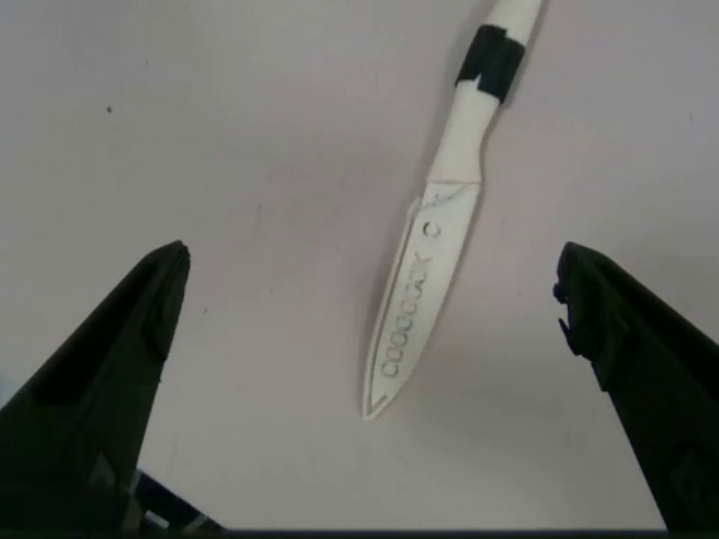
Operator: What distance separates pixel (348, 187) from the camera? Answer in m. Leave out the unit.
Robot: 0.220
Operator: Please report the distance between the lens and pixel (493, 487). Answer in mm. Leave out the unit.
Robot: 214
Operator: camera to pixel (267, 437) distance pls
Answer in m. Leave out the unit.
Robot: 0.223
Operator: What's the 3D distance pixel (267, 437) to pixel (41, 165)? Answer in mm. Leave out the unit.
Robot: 172
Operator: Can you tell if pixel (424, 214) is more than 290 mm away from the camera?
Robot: no
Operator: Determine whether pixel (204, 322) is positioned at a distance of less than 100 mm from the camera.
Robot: no
